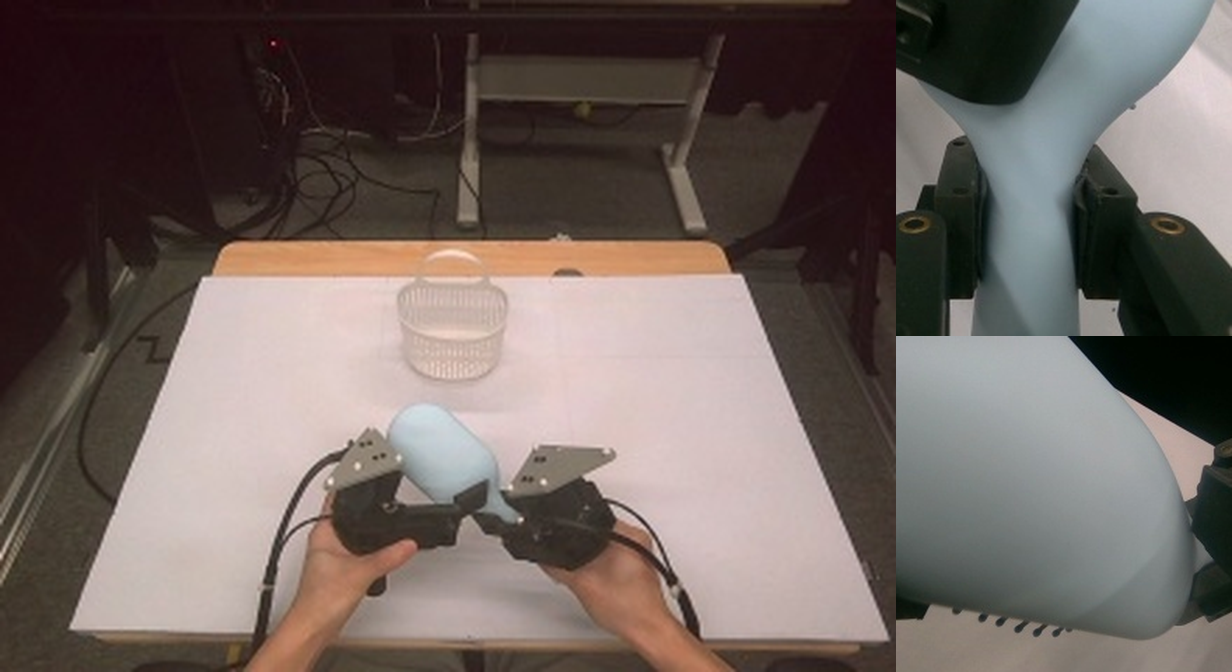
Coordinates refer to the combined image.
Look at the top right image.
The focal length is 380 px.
(1) Depth reading at pixel (1060, 195) in millimeters? Reply in plain English.
Solution: Looking through the camera, pixel (1060, 195) is about 87 millimeters away.
(2) Camera-to-pixel (1196, 249) range in millimeters? Reply in plain English.
Solution: Along the camera's viewing axis, pixel (1196, 249) is 71 millimeters out.
(3) Say the depth of pixel (1088, 203). Measure in millimeters. Reply in plain English.
Solution: Pixel (1088, 203) is at a depth of 83 millimeters.
(4) Between pixel (1154, 203) and the narrow stem at pixel (1027, 236), which is further from where the shot was taken? Reply in plain English.
Solution: In terms of distance to the camera, between the narrow stem at pixel (1027, 236) and pixel (1154, 203) the larger belongs to pixel (1154, 203).
(5) What's the z-distance of pixel (900, 159) from the camera in millimeters? Reply in plain English.
Solution: The scene depth at pixel (900, 159) is 175 millimeters.
(6) How far does pixel (1020, 193) lie from the point of view of this shot in millimeters? Reply in plain English.
Solution: From where the picture was taken, pixel (1020, 193) is about 84 millimeters away.
